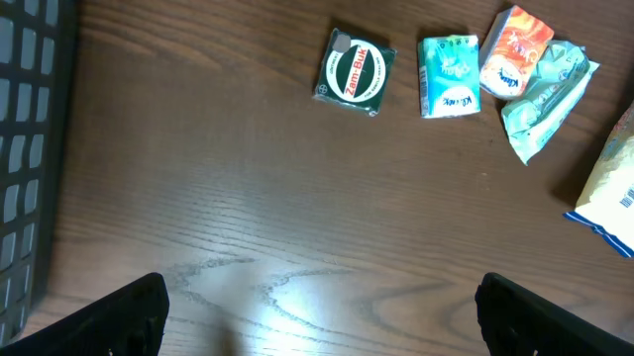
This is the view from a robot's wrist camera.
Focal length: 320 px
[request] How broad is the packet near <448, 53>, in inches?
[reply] approximately 2 inches
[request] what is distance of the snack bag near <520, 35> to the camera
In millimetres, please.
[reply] approximately 303 millimetres
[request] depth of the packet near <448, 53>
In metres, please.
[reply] approximately 0.30 metres
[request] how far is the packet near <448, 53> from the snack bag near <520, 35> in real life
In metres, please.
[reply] approximately 0.07 metres
